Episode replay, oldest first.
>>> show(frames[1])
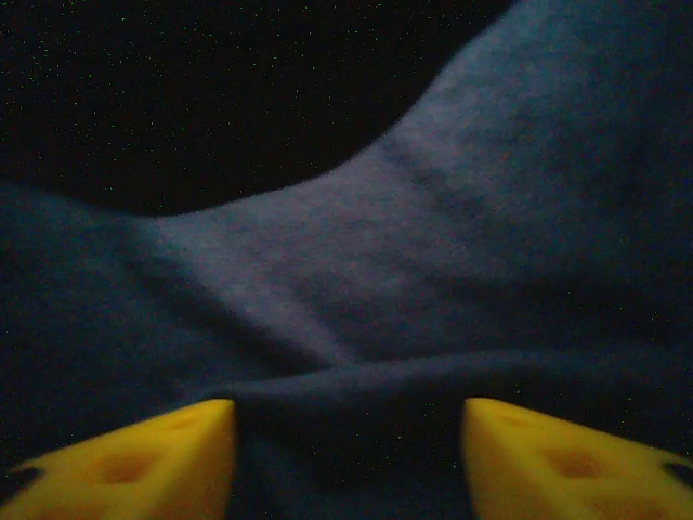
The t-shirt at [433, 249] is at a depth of 3.8 inches.
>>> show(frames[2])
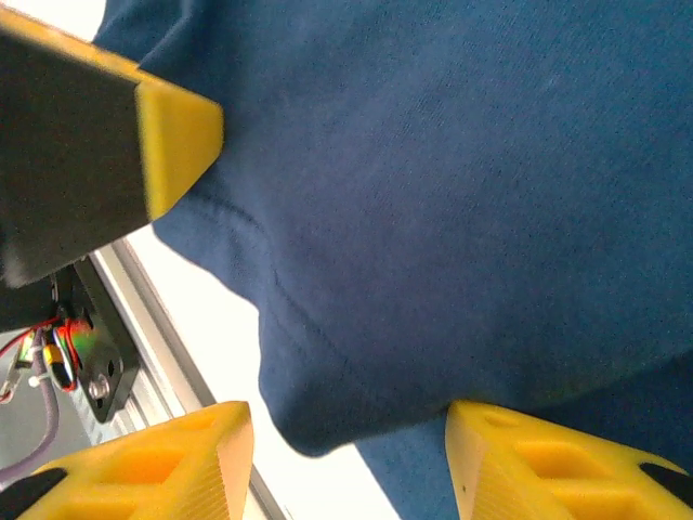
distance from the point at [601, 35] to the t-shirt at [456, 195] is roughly 1.5 inches
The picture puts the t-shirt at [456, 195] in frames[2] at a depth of 3.7 inches.
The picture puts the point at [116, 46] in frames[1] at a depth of 4.0 inches.
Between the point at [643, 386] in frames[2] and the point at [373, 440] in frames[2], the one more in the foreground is the point at [643, 386] in frames[2].
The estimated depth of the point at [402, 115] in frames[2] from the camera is 4.0 inches.
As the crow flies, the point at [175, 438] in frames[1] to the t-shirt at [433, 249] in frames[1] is 2.5 inches.
